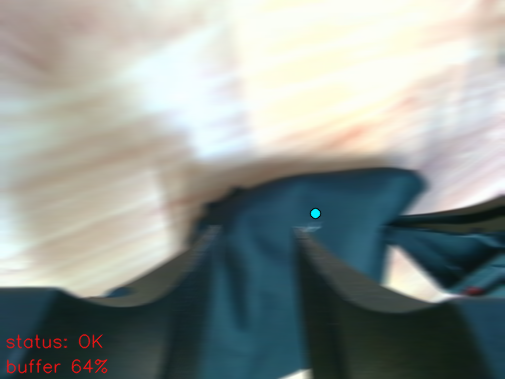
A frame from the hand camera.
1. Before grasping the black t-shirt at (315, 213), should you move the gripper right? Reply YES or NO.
YES.
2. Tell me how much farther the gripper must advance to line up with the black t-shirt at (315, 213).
59 millimeters.
